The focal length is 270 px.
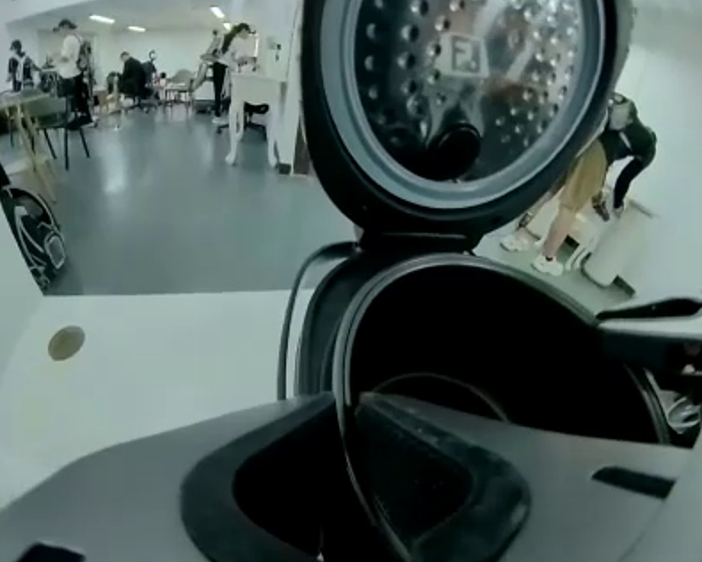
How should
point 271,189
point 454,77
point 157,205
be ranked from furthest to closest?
point 271,189, point 157,205, point 454,77

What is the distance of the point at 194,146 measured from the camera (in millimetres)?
2318

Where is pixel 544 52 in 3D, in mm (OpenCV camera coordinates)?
(143, -163, 130)

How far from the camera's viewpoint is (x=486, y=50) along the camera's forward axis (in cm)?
12.8

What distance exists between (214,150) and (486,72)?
9.457 ft

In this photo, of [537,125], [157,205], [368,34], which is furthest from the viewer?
[157,205]

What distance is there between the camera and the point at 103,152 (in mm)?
1933

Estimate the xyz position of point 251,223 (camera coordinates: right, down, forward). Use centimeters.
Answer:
(-63.1, -36.5, 160.0)

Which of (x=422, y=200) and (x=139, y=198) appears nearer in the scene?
(x=422, y=200)

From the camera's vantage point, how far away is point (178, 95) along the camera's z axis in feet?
11.097

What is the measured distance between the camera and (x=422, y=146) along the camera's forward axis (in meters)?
0.171

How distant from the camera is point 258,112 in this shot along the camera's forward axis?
2.792 metres

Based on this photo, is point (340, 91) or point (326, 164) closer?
point (340, 91)

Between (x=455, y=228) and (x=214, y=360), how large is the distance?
0.996 feet

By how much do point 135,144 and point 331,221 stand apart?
2417mm

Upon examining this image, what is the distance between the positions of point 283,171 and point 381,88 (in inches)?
86.80

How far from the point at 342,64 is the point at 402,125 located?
5.7 cm

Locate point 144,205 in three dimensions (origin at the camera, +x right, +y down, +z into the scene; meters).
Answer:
(-1.405, -0.503, 1.496)

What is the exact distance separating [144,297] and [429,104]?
1.375ft

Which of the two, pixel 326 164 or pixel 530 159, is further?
pixel 530 159

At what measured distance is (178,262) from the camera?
1.241 meters

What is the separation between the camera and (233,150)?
6.667ft

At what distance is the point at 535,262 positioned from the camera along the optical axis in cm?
195.2
